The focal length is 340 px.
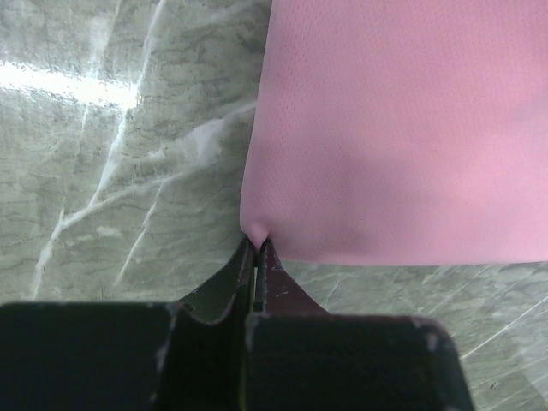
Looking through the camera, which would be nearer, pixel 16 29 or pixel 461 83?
pixel 16 29

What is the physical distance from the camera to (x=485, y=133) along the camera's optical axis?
130mm

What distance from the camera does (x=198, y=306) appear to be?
0.08 metres

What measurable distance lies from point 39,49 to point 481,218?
0.18 metres

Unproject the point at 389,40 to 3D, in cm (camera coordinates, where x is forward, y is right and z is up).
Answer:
(10.8, 3.8, 5.4)

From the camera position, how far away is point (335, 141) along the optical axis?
12.5 centimetres

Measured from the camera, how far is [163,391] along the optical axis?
35mm

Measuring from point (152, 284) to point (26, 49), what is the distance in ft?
0.34

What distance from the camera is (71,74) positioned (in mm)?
101

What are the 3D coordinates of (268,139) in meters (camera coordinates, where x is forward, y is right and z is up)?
(0.123, -0.002, 0.025)

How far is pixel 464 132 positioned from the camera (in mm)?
129

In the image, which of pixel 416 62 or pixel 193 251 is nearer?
pixel 416 62

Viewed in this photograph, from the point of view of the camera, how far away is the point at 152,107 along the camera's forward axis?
0.11 meters

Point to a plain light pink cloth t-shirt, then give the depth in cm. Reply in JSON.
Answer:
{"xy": [402, 128], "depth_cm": 12.5}

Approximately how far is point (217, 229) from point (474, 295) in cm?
17.2

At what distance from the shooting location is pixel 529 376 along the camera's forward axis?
304 mm

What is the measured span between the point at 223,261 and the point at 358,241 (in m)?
0.06

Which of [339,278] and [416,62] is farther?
[339,278]
